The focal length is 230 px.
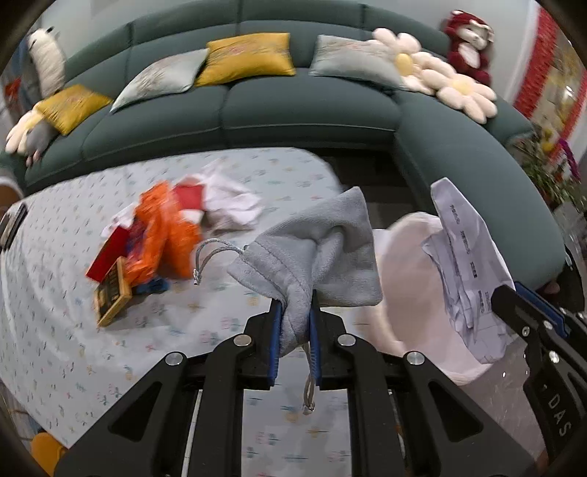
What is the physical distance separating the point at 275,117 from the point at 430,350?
80.5cm

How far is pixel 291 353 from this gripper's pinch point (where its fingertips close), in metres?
0.13

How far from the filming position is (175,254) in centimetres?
23.5

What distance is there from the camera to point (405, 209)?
37.60 inches

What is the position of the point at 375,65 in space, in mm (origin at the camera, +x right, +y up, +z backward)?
(357, 761, -730)

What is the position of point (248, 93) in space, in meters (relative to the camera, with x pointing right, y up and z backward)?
(-0.171, 0.540, -0.708)

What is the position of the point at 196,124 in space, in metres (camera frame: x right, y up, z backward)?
(-0.356, 0.415, -0.691)

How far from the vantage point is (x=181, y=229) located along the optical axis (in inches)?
9.11

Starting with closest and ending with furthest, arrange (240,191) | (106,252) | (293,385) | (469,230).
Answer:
(469,230) → (293,385) → (106,252) → (240,191)

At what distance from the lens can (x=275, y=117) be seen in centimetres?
71.6

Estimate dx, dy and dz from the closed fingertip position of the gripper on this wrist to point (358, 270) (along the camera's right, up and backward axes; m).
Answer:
(0.040, 0.015, -0.004)

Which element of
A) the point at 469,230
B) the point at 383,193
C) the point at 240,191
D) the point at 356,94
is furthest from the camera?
the point at 383,193

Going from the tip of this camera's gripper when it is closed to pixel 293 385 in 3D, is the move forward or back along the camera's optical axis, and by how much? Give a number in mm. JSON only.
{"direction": "forward", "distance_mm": 69}

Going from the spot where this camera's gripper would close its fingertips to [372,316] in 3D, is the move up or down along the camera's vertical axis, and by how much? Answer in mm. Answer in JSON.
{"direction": "down", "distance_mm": 49}

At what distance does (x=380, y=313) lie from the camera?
21.9 cm

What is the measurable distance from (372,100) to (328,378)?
37.25 inches

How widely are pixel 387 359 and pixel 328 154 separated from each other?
117.3 cm

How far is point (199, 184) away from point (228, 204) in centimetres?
5.5

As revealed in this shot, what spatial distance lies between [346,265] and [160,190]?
0.23 metres

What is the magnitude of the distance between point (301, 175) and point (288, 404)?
338 millimetres

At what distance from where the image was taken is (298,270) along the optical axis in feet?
0.36

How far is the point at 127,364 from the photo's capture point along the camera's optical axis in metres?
0.19

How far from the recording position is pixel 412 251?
35.2cm

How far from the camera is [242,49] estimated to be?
72.8cm

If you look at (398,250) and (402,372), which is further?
(398,250)

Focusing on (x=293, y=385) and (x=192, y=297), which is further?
(x=192, y=297)
